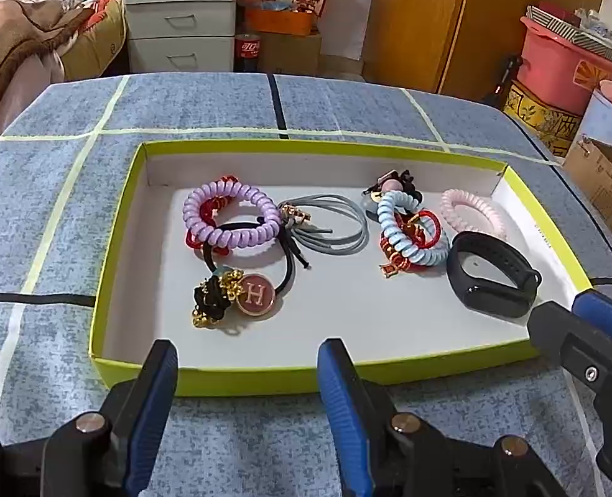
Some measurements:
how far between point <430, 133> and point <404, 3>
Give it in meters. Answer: 1.141 m.
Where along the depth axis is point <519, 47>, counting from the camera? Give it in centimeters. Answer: 90.7 cm.
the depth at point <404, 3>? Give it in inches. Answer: 45.3 in.
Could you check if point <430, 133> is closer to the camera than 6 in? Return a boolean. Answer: False
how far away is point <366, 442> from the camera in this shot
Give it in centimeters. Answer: 7.4 cm.
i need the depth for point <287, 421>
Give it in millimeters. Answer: 149 mm.
